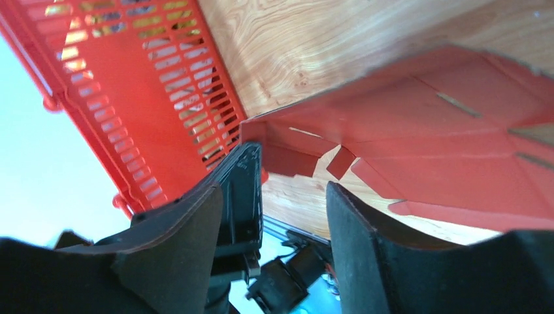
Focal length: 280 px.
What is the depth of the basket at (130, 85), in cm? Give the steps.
Real span ≈ 23.5 cm
Edge pixels: (66, 112), (207, 27)
Apparent span = √((207 - 66)² + (112 - 27)²) = 165 px
Depth = focal length × real span / apparent span = 280 × 23.5 / 165 = 39.9 cm
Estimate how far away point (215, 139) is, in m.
0.47
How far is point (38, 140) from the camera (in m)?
0.59
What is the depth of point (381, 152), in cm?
28.5
